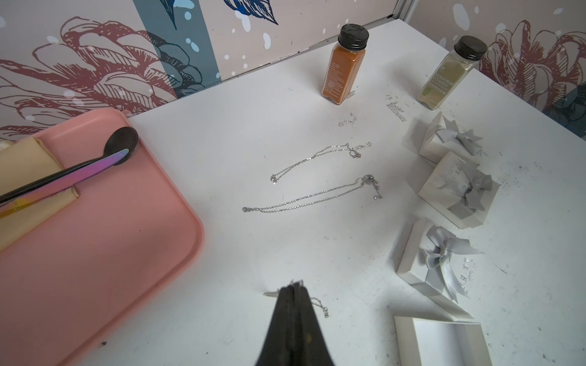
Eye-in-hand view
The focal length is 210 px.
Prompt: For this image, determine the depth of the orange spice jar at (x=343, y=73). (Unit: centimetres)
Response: ~33 centimetres

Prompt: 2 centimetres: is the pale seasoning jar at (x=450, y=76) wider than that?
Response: Yes

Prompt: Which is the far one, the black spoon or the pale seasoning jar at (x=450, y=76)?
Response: The pale seasoning jar

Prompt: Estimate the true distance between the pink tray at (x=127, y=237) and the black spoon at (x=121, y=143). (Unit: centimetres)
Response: ~12 centimetres

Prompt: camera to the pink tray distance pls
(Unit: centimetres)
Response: ~23 centimetres

